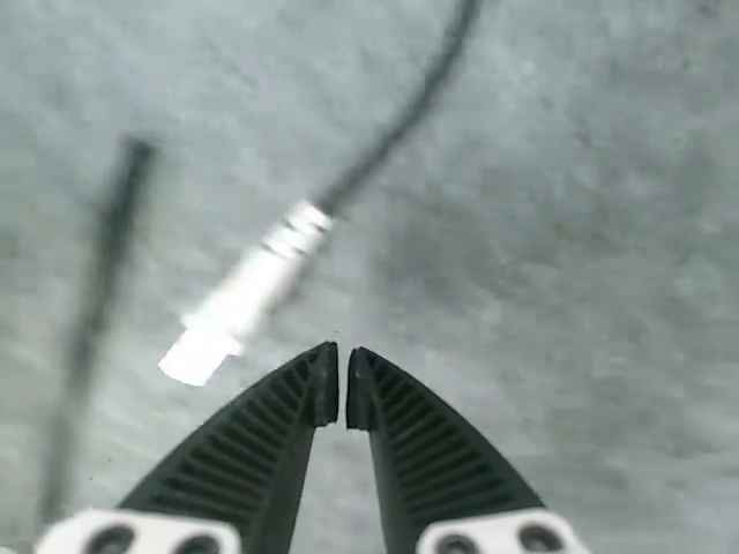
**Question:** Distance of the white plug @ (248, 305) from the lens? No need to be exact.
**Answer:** 15cm.

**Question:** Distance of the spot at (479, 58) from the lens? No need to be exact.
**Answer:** 13cm.

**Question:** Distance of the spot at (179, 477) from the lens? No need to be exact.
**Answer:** 9cm.

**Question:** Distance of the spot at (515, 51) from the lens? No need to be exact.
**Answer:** 13cm.

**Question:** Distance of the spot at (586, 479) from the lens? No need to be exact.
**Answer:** 17cm.

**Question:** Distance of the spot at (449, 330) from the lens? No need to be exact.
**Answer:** 15cm.

